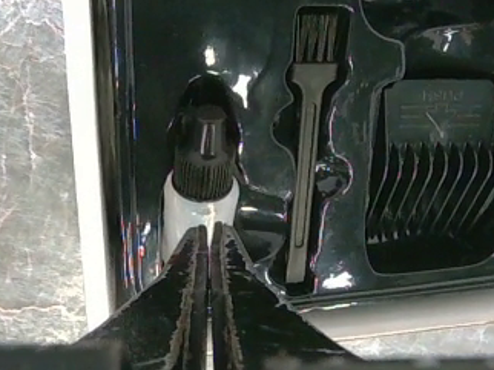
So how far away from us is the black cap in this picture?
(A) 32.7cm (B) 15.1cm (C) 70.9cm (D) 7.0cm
(B) 15.1cm
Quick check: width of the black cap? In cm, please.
1.5cm
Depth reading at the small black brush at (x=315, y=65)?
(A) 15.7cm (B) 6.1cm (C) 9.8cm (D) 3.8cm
(A) 15.7cm
